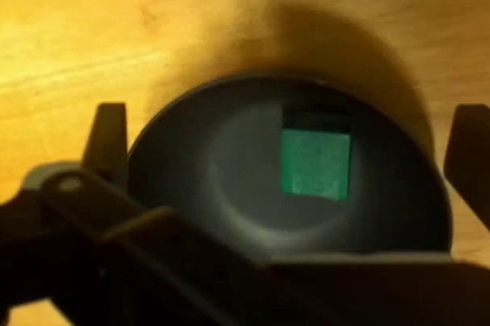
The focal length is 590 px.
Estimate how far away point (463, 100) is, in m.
0.327
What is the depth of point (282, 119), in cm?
35.1
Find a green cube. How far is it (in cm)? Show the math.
Position in the image: (315, 165)
Edges: (281, 163), (350, 166)
Size in pixels = √((350 - 281)² + (166 - 163)²) = 69 px
True size ≈ 3.9 cm
Depth = focal length · true size / size in pixels = 590 · 3.9 / 69 = 33.3 cm
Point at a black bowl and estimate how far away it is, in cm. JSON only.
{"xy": [190, 160], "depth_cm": 37.2}
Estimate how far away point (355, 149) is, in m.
0.352
